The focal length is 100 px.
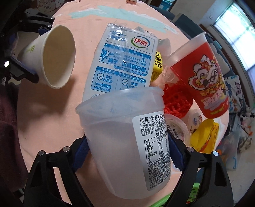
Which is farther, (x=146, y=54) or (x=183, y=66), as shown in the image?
(x=183, y=66)

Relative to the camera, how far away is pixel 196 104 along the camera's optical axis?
7.33 inches

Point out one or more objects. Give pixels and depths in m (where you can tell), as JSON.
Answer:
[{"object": "small yoghurt pot", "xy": [176, 128]}, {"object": "yellow wrapper", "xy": [205, 137], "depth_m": 0.117}, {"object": "red cartoon cup", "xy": [205, 80]}, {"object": "blue-and-white milk carton", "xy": [122, 63], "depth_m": 0.076}, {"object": "translucent plastic tub", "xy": [125, 143]}]

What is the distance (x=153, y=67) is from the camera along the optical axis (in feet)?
0.27

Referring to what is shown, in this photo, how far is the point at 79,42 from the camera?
0.15m

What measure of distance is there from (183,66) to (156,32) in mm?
247

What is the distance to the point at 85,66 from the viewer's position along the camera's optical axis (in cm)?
13.9

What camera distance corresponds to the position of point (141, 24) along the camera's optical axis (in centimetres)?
25.2

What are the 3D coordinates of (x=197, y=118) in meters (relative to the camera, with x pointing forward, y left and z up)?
(0.171, -0.148, -0.034)

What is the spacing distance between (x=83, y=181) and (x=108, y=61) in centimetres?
13.9

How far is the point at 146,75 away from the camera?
81 millimetres

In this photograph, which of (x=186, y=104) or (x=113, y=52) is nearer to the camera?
(x=113, y=52)

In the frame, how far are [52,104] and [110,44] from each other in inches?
4.25

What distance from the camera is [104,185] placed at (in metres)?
0.09

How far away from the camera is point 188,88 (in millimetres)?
119

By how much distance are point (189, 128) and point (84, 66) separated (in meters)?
0.21

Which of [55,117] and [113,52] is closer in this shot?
[113,52]

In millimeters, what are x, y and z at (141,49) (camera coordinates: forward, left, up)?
(78, -11, 47)
